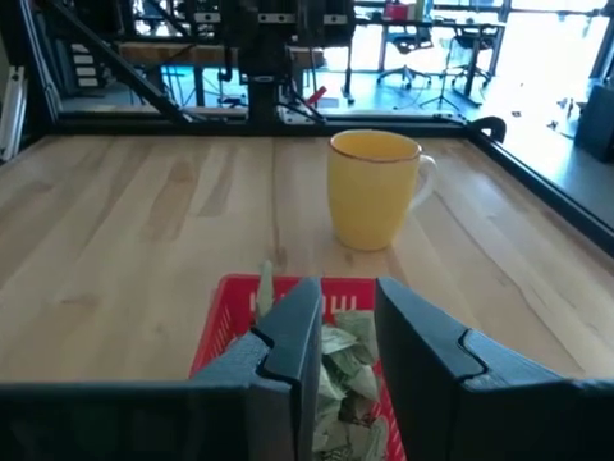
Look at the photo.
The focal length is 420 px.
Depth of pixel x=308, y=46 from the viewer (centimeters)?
48.2 centimeters
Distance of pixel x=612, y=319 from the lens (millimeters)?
341 millimeters
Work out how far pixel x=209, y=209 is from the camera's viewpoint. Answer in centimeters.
48.8 centimeters
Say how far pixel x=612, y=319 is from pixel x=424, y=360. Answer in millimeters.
360 millimeters
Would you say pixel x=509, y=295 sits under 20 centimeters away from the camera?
no
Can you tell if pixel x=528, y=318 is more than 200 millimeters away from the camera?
yes
